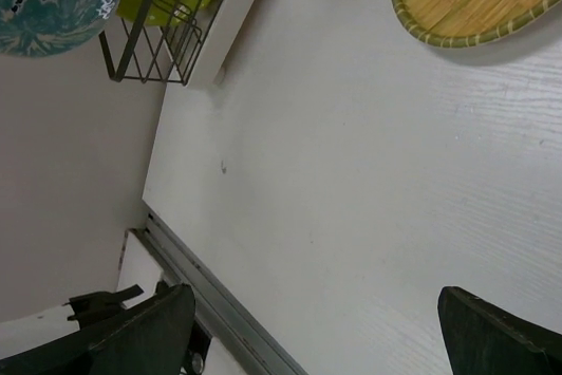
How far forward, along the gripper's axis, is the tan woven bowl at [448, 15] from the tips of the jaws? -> 24.5 centimeters
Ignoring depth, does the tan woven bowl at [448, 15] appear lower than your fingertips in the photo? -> No
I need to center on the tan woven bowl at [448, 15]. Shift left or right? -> Right
